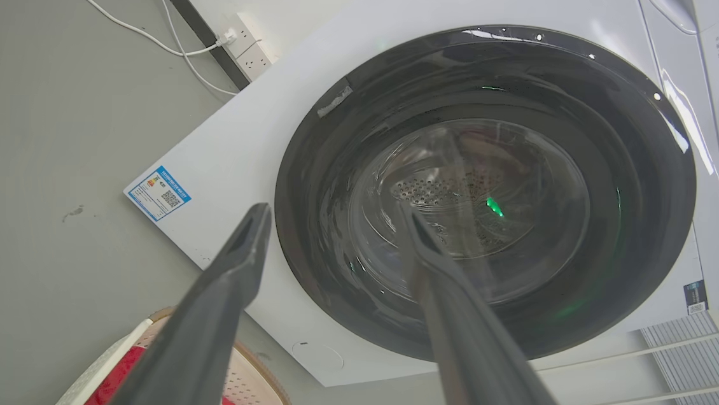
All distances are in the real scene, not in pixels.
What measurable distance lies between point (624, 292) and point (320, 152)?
428mm

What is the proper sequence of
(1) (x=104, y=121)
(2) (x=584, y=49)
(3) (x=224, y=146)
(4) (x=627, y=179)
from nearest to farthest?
(2) (x=584, y=49), (4) (x=627, y=179), (3) (x=224, y=146), (1) (x=104, y=121)

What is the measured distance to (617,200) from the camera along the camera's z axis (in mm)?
364

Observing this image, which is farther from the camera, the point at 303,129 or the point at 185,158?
the point at 185,158

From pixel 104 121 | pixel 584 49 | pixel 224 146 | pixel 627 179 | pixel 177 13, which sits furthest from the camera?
pixel 177 13

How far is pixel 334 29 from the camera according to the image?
0.33 metres

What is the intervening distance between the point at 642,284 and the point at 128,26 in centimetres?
109.3

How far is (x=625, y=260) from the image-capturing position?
0.39m

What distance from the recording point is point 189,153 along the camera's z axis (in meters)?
0.46

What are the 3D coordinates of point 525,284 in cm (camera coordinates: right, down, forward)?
(24.7, 12.2, 48.0)

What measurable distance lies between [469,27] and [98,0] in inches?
33.17

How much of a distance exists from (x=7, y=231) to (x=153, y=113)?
14.45 inches

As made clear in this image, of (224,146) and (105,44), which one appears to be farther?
(105,44)

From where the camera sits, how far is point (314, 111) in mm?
361

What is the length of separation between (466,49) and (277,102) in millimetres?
227

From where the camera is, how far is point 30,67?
1.553 ft

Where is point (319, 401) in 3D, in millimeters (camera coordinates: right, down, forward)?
(-94, 460, 720)

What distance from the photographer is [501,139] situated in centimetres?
37.9

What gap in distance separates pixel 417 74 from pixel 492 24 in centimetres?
8.4

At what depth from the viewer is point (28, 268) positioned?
1.261 ft

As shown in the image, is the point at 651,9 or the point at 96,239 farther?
the point at 96,239

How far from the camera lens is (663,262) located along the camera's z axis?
385 mm

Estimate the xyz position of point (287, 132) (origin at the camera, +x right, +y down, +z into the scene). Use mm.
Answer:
(-96, -93, 405)
